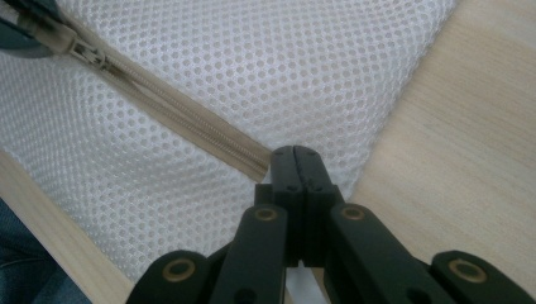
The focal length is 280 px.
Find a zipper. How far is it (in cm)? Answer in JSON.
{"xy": [180, 113], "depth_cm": 10.3}
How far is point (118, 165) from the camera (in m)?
0.116
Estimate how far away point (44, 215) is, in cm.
13.1
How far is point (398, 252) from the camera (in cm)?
5.4
